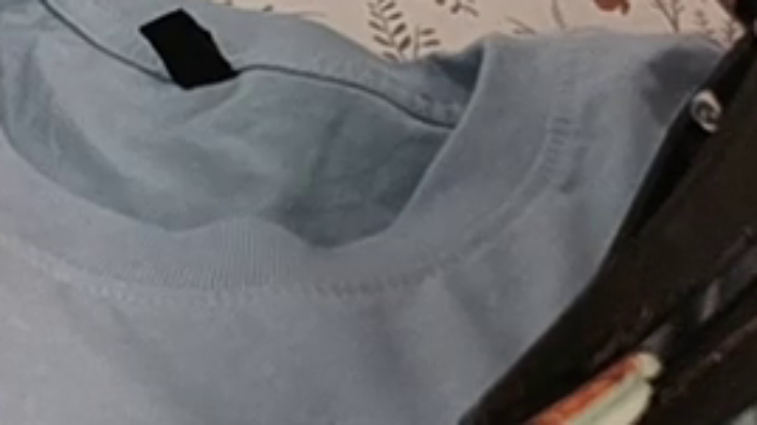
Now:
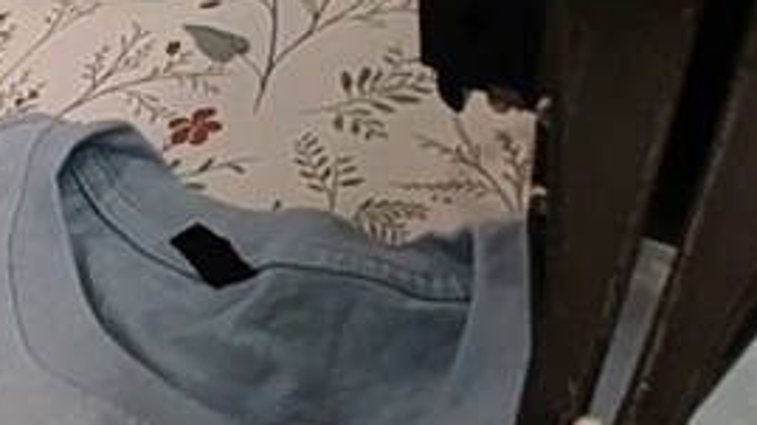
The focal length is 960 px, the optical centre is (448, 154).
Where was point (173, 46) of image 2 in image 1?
out of view
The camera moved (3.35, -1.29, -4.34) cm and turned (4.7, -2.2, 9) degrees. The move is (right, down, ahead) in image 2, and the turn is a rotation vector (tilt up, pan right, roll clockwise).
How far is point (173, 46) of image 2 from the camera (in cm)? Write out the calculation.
In image 1: out of view, so can't triangulate
Estimated depth ~ 34.6 cm
